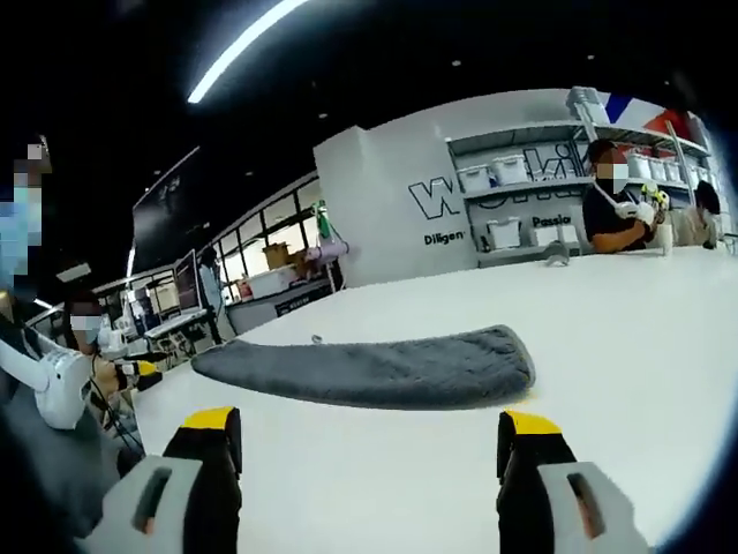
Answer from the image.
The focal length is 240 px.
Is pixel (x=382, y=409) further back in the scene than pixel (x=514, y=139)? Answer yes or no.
no
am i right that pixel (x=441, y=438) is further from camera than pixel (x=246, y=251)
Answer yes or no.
no
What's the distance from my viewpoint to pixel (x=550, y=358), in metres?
0.25 metres
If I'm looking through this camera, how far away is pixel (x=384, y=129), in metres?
2.55 metres
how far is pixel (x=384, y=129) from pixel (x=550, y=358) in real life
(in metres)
3.19 metres
